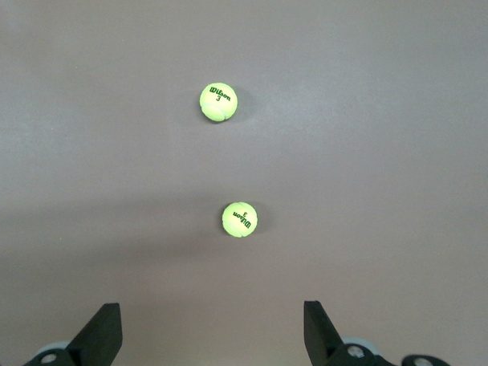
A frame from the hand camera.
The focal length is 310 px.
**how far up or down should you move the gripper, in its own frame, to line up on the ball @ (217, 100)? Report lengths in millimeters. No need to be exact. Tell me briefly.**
Move the gripper 178 mm up.

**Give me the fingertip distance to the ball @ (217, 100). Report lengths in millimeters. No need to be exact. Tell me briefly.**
Approximately 446 mm.

